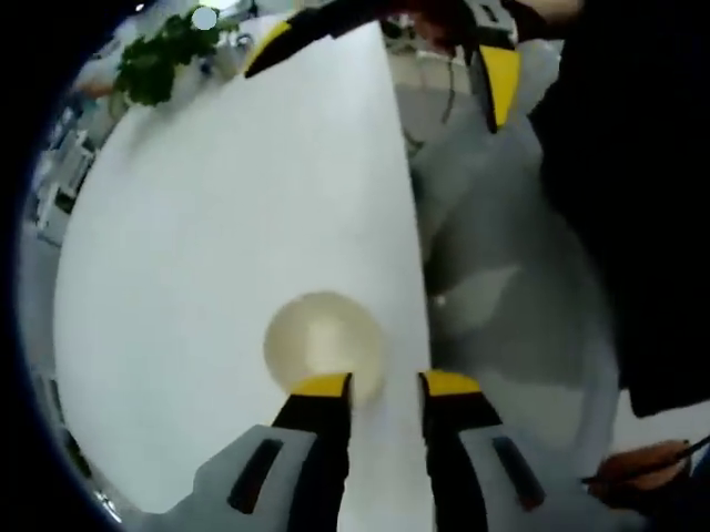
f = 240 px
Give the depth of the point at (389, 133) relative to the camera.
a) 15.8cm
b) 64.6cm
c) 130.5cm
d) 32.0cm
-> d) 32.0cm
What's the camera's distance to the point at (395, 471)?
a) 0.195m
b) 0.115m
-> a) 0.195m
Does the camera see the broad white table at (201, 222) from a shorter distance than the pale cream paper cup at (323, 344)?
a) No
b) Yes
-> a) No
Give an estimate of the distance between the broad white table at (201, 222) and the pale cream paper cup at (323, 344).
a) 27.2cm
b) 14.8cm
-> a) 27.2cm
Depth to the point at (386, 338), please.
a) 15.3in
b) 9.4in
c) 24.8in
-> b) 9.4in
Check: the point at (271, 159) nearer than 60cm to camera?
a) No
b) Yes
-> b) Yes
